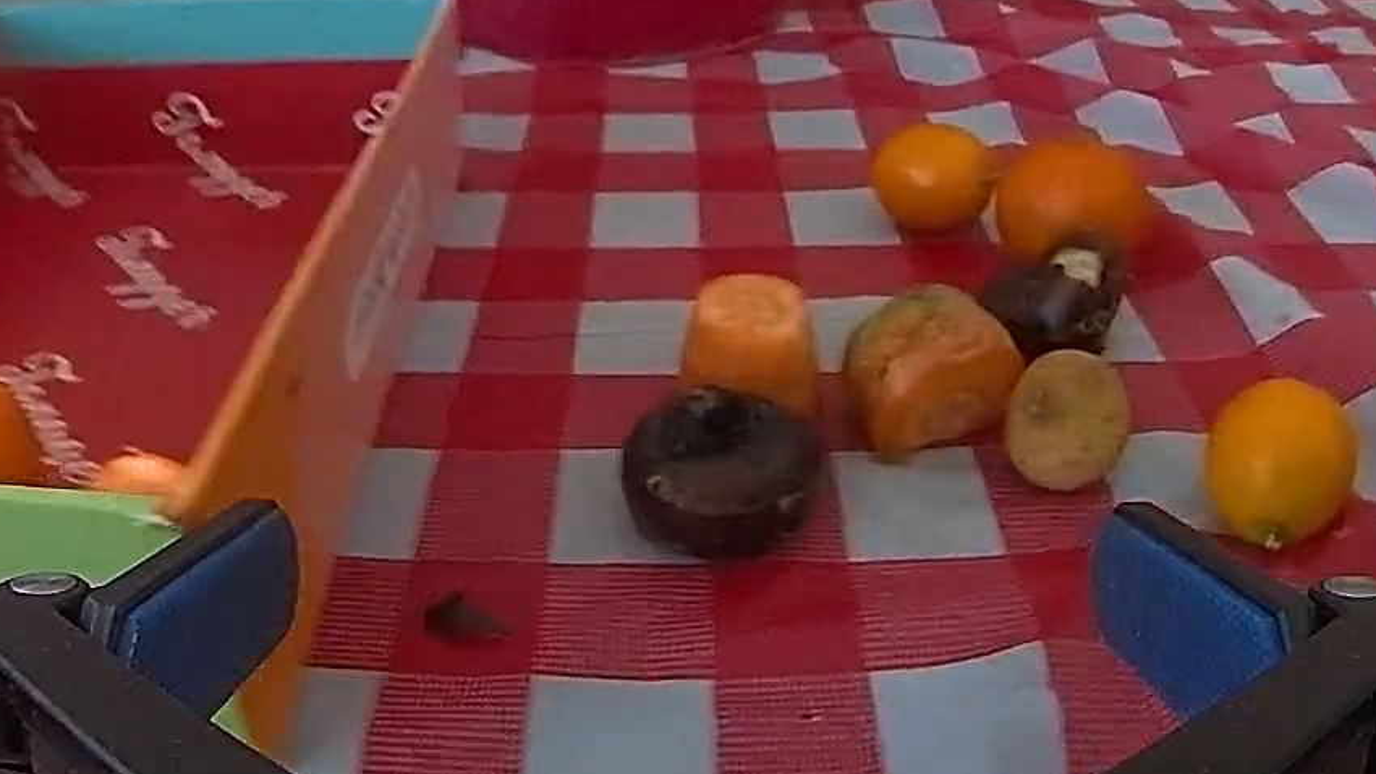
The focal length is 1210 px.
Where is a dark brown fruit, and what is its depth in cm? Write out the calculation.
Location: (722, 472)
Opposite edges: (628, 435), (806, 514)
Span in pixels = √((806 - 628)² + (514 - 435)²) = 195 px
True span ≈ 3.6 cm
Distance = focal length · true span / span in pixels = 1210 · 3.6 / 195 = 22.3 cm
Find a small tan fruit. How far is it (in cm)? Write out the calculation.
Location: (1067, 415)
Opposite edges: (1067, 350), (1067, 491)
Span in pixels = 491 - 350 = 141 px
True span ≈ 2.8 cm
Distance = focal length · true span / span in pixels = 1210 · 2.8 / 141 = 24.0 cm
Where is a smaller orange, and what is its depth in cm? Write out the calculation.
Location: (931, 178)
Opposite edges: (934, 123), (934, 237)
Span in pixels = 237 - 123 = 114 px
True span ≈ 3.2 cm
Distance = focal length · true span / span in pixels = 1210 · 3.2 / 114 = 34.0 cm
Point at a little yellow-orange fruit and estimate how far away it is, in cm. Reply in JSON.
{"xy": [1278, 460], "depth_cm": 20.8}
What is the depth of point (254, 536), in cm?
12.0
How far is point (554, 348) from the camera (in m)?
0.287
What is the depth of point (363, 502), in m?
0.234
